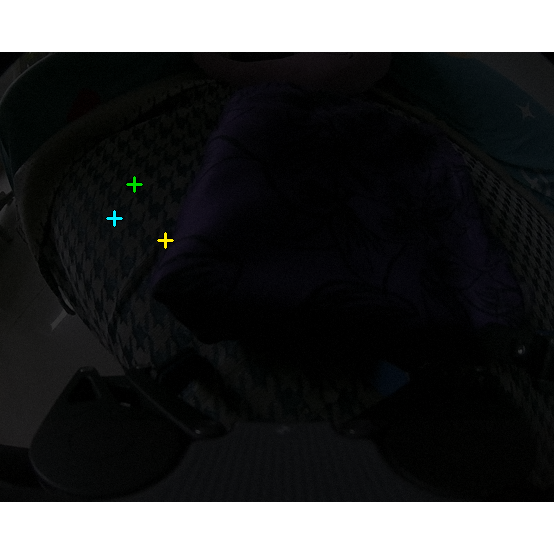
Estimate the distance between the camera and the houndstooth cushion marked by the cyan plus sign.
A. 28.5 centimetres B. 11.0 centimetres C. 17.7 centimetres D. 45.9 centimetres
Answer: C
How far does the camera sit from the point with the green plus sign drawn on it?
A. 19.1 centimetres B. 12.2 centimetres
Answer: A
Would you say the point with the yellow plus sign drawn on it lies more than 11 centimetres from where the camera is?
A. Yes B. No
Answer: A
